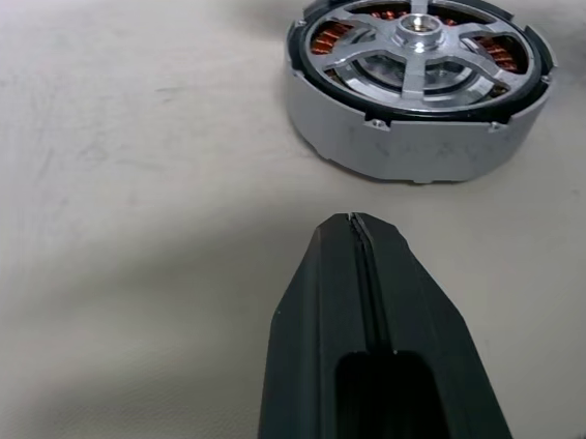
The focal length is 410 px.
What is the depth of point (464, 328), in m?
0.066
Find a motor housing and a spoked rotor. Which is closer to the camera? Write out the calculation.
Motor housing: at (409, 140), depth ~ 11.9 cm
Spoked rotor: at (419, 51), depth ~ 14.5 cm
Comparison: 11.9 < 14.5
Closer: motor housing
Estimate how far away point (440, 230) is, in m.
0.126
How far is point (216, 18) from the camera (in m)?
0.209
